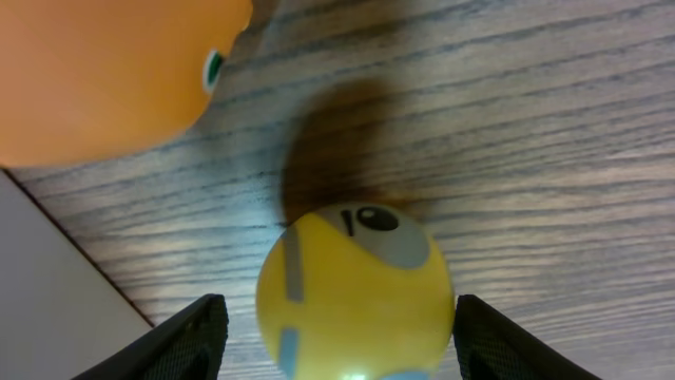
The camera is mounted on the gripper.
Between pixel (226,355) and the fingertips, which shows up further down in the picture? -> In the picture, pixel (226,355) appears further down.
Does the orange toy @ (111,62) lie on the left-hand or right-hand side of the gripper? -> Left, that's it.
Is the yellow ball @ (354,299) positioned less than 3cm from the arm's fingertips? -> Yep.
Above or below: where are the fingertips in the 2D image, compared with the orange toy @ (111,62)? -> In the 2D image, the fingertips are below the orange toy @ (111,62).
